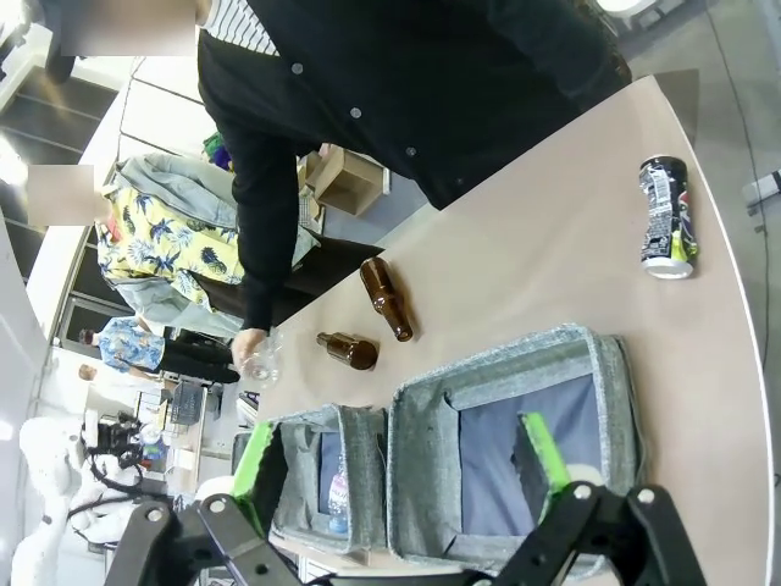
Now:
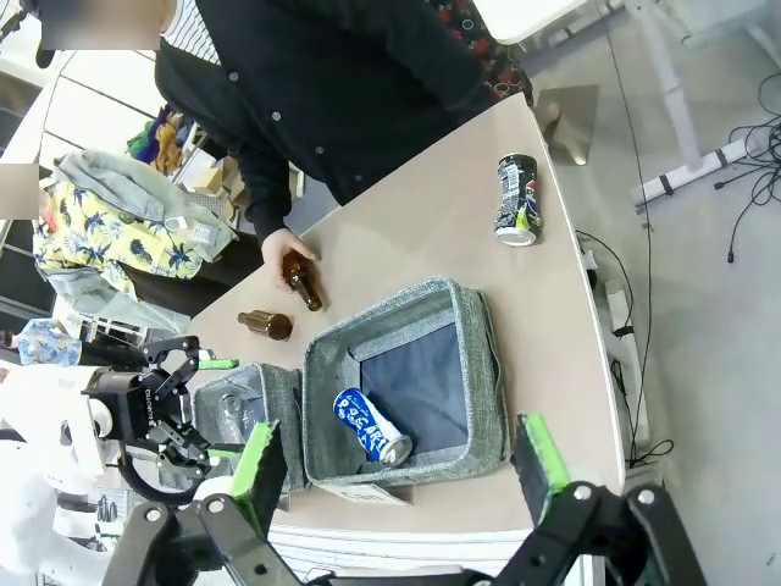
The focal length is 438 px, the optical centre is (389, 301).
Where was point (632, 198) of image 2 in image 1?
[744, 198]
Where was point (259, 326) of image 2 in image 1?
[340, 352]
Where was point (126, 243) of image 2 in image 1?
[196, 251]
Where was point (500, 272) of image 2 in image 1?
[644, 313]
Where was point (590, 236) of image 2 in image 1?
hidden
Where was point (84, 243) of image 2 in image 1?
[151, 252]
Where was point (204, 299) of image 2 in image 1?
[284, 311]
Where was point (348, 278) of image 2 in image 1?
[445, 304]
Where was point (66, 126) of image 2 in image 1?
[143, 127]
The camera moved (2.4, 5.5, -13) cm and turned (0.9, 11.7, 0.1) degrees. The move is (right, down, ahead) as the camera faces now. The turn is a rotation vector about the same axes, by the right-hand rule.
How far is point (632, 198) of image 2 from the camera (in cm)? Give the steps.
In image 1: (744, 198)
Lens distortion: too large to triangulate
Depth ~ 127.2 cm
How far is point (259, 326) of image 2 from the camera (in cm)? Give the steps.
In image 1: (340, 352)
Lens distortion: small
With the camera's turn undone = (340, 352) rotated by (-0.9, -11.7, -0.1) degrees = (246, 362)
Shift in y = 362 - 326 = 36 px
Pixels from centre = 362 - 301 = 61 px
Depth = (focal length * move down - pixels from centre * move ahead) / shift = (438 * 5.5 - 61 * (-13)) / 36 = (2409 - (-793)) / 36 = 3202 / 36 = 88.9 cm
